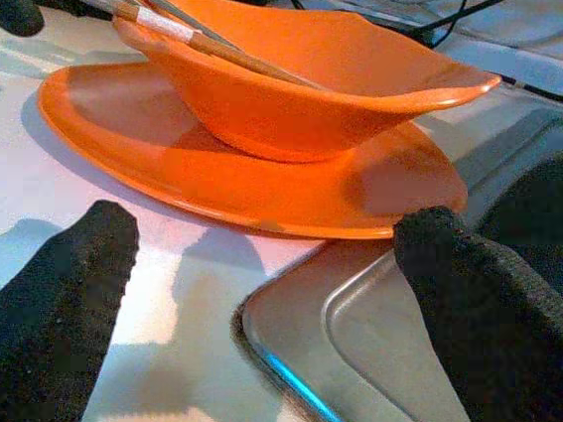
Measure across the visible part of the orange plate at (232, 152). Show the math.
Real size: about 20.7 cm
Opposite edges: (39, 109), (464, 205)
Size in pixels = sqrt((464 - 39)^2 + (205 - 109)^2) = 436 px
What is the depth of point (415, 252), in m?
0.091
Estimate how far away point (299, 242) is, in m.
0.164
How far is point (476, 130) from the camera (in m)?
0.312
